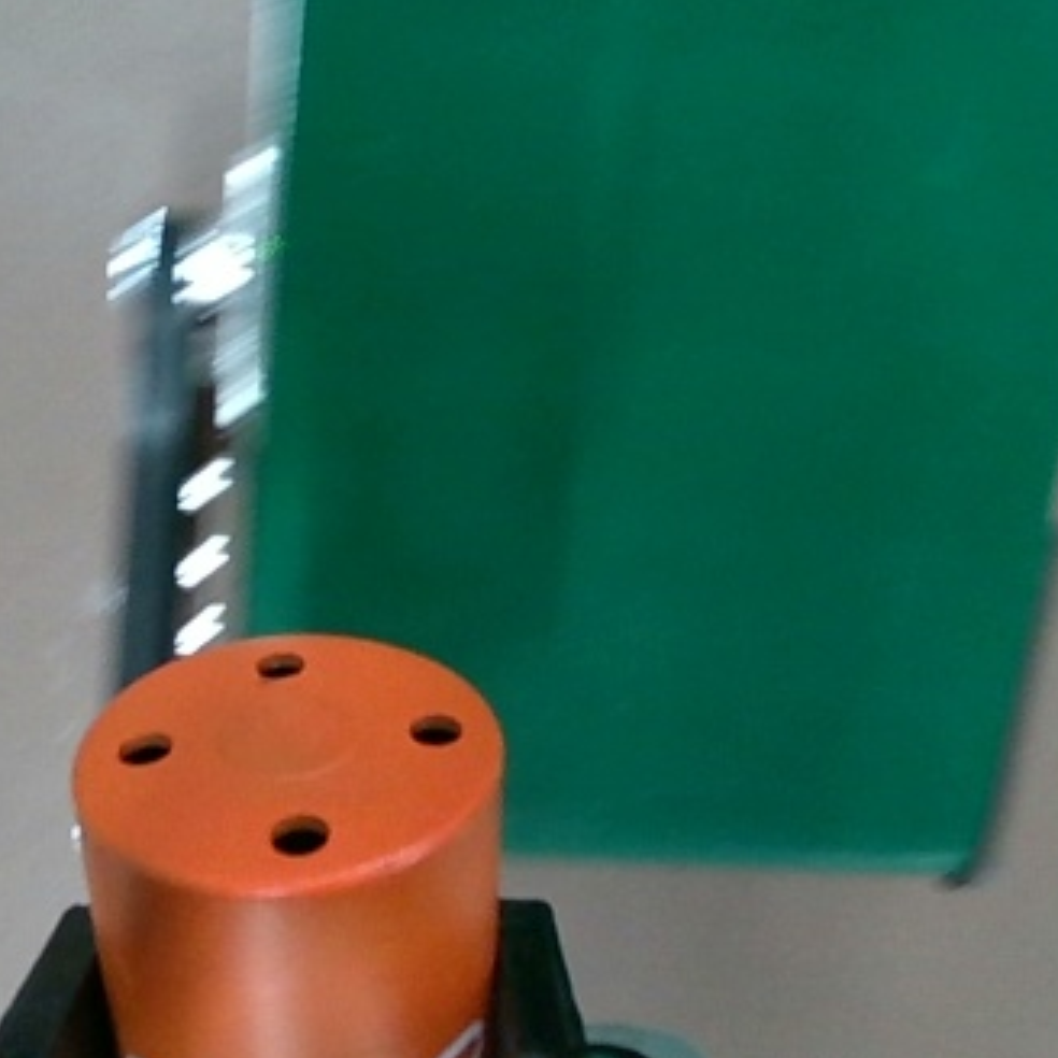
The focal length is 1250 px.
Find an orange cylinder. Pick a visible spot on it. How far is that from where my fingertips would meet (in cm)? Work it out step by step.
Where the fingertips would meet: pixel (309, 971), depth: about 16.4 cm
Orange cylinder: pixel (288, 798), depth: about 12.1 cm
Ahead = object depth - fingertip depth = 12.1 - 16.4 = -4.3 cm
Right of the fingertips: about 0.1 cm
Down from the fingertips: about -3.3 cm
Distance = sqrt(ahead^2 + right^2 + down^2) = sqrt((-4.3)^2 + 0.1^2 + (-3.3)^2) = 5.4 cm
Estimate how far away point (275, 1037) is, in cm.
11.8
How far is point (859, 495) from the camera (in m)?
0.228
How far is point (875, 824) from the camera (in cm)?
24.7
